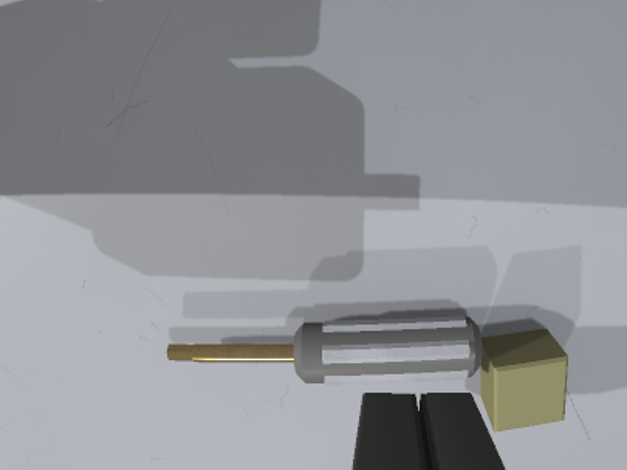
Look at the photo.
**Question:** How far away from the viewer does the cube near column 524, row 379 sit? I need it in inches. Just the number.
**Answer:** 6.1

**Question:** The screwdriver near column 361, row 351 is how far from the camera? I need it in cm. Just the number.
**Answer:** 16.2

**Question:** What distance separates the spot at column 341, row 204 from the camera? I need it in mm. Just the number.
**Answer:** 174

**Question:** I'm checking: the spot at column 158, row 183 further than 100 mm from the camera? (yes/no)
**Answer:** yes

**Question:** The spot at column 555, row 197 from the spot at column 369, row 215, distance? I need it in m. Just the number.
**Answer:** 0.066

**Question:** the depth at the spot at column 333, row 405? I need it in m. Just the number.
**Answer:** 0.192

